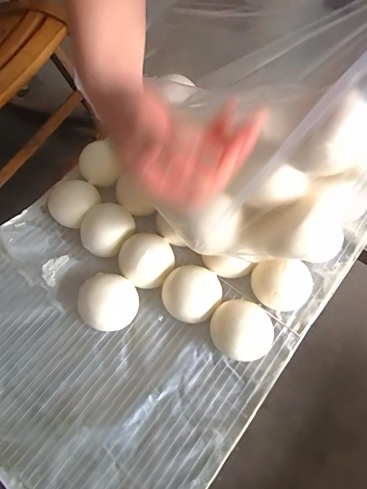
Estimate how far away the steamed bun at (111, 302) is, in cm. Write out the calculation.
Opposite edges: (77, 302), (139, 302)
Actual span ≈ 9.5 cm
Apparent span = 139 - 77 = 62 px
Focal length ≈ 360 px
Distance from the camera = focal length · actual span / apparent span = 360 · 9.5 / 62 = 55.2 cm
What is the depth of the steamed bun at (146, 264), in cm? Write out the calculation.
Opposite edges: (118, 260), (175, 260)
Actual span ≈ 8.9 cm
Apparent span = 175 - 118 = 57 px
Distance from the camera = focal length · actual span / apparent span = 360 · 8.9 / 57 = 56.2 cm
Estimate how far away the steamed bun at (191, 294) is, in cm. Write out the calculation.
Opposite edges: (161, 293), (222, 293)
Actual span ≈ 9.3 cm
Apparent span = 222 - 161 = 61 px
Distance from the camera = focal length · actual span / apparent span = 360 · 9.3 / 61 = 54.9 cm
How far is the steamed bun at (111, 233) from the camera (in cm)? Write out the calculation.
Opposite edges: (79, 230), (135, 230)
Actual span ≈ 9.0 cm
Apparent span = 135 - 79 = 56 px
Distance from the camera = focal length · actual span / apparent span = 360 · 9.0 / 56 = 57.9 cm
